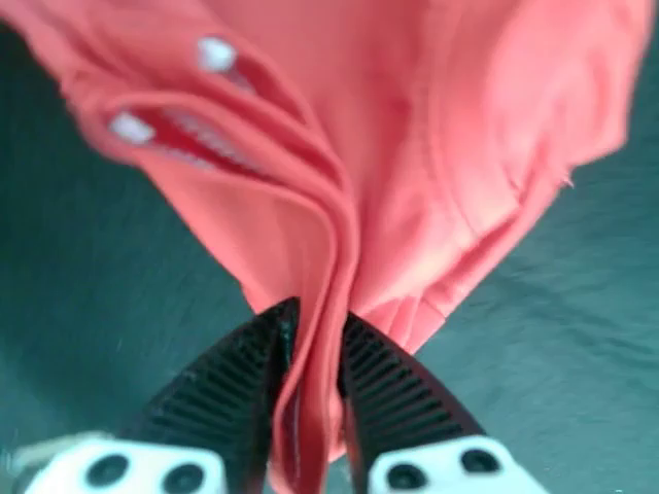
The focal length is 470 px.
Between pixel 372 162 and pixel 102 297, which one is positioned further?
pixel 102 297

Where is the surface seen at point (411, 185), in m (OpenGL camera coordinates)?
(0.027, 0.017, -0.143)

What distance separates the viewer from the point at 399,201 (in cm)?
14.4

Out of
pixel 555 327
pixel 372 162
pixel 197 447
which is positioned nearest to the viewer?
pixel 197 447

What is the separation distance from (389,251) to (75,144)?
0.121m

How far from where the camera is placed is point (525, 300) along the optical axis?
0.624 ft

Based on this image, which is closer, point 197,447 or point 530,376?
point 197,447

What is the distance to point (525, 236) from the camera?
176 mm

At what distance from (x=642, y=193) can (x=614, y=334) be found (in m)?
0.065

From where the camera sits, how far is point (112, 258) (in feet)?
0.648

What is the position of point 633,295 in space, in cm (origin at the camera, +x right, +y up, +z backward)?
(12.2, -2.2, -18.6)

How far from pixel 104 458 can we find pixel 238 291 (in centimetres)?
12.6

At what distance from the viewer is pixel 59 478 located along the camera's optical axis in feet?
0.232

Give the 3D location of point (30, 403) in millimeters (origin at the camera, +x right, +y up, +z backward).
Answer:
(-156, -87, -249)

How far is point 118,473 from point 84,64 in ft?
0.403

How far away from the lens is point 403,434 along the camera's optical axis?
84 millimetres

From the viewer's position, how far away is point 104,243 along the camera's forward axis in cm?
19.4

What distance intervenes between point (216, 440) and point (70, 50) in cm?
12.6

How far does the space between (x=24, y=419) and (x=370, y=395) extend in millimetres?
246

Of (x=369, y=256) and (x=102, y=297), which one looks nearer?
(x=369, y=256)

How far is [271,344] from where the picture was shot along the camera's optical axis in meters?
0.111

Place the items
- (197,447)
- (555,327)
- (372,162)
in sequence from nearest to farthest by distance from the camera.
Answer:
(197,447) < (372,162) < (555,327)

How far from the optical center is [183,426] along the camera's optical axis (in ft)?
0.277
